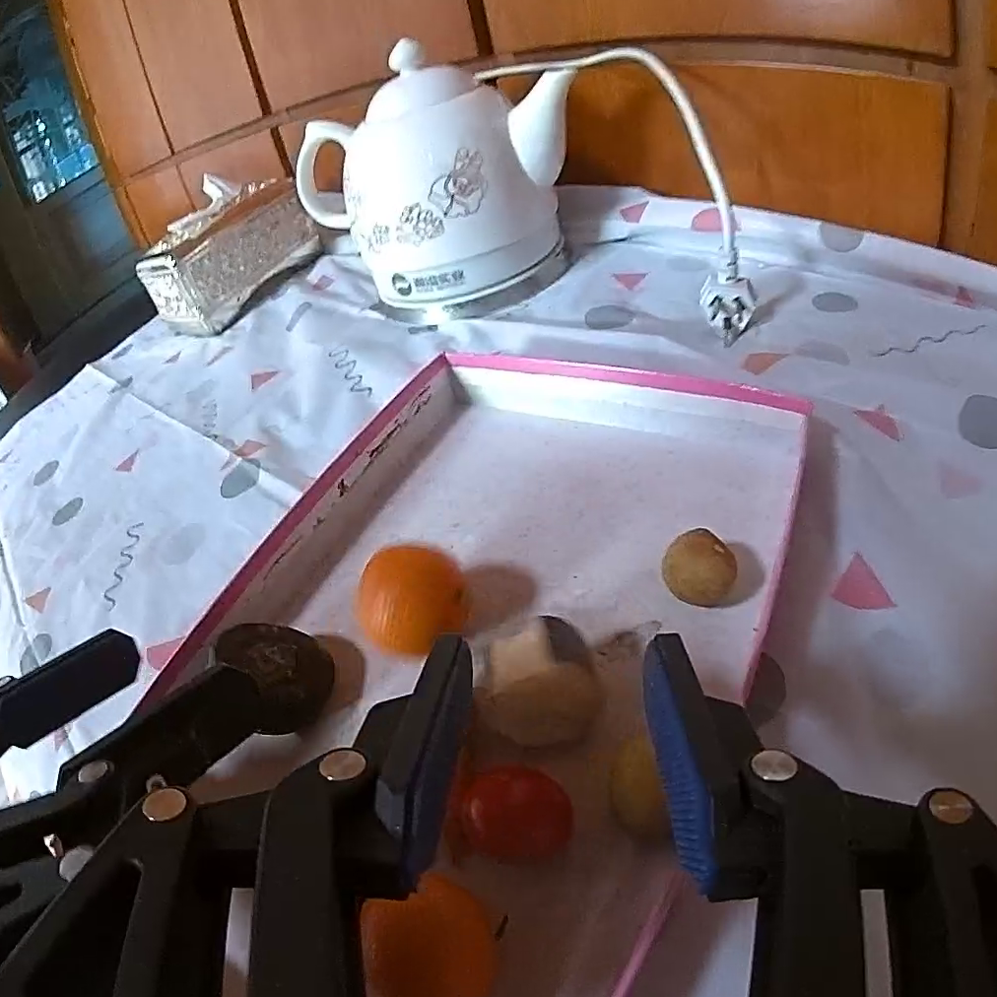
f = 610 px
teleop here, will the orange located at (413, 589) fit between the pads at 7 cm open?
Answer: Yes.
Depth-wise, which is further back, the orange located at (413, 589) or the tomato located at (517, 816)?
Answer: The farther one is the orange.
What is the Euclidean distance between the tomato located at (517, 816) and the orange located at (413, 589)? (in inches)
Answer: Best guess: 3.3 in.
